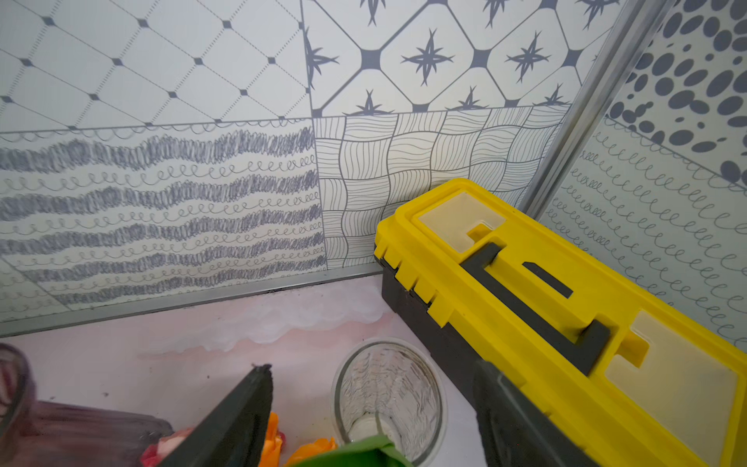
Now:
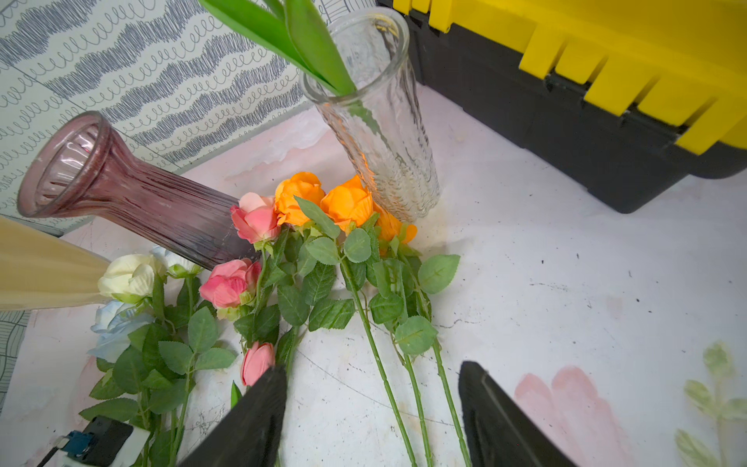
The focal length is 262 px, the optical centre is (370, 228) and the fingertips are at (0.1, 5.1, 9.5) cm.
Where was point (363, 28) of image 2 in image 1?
[393, 353]
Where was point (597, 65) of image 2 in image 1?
[582, 444]
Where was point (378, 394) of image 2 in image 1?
out of view
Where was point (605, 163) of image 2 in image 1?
out of view
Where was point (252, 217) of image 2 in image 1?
out of view
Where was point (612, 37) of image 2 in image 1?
[589, 431]
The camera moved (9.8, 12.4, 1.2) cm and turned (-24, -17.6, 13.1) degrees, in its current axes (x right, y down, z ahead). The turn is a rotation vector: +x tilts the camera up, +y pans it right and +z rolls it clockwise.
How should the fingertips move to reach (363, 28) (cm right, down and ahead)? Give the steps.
Same point in image 1: (393, 353)
Lens distortion: small, but non-square pixels can throw off triangulation
Depth ≈ 19.3 cm
Right of the camera ≈ -0.5 cm
Down from the camera ≈ -13.7 cm
Offset = (right, down, depth) - fingertips = (-0.5, -13.7, 19.3) - (0.1, 5.1, 9.5) = (-0.6, -18.8, 9.8) cm
Between the fingers? no
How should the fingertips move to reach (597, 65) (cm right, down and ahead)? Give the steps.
Same point in image 1: (582, 444)
Lens distortion: small, but non-square pixels can throw off triangulation
Depth ≈ 16.6 cm
Right of the camera ≈ 14.5 cm
Down from the camera ≈ -9.6 cm
Offset = (right, down, depth) - fingertips = (14.5, -9.6, 16.6) - (0.1, 5.1, 9.5) = (14.4, -14.7, 7.1) cm
Between the fingers? no
